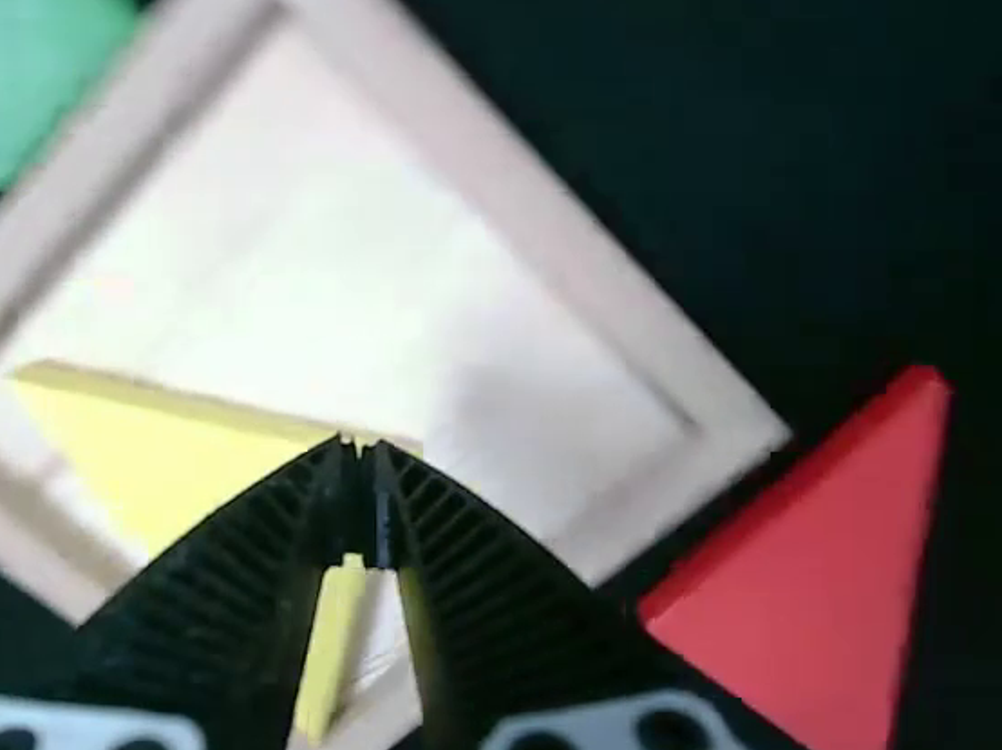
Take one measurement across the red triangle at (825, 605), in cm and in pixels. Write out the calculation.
True size ≈ 6.7 cm
Opposite edges: (752, 706), (941, 448)
Size in the image = √((941 − 752)² + (706 − 448)²) = 320 px
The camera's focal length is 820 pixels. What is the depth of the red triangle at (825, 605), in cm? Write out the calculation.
Depth = focal length × true size ÷ size in the image = 820 × 6.7 ÷ 320 = 17.2 cm
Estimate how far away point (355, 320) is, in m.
0.149
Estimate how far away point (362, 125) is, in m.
0.136
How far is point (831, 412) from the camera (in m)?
0.154
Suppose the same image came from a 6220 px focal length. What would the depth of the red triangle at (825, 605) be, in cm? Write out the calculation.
Depth = focal length × true size ÷ size in the image = 6220 × 6.7 ÷ 320 = 130.2 cm
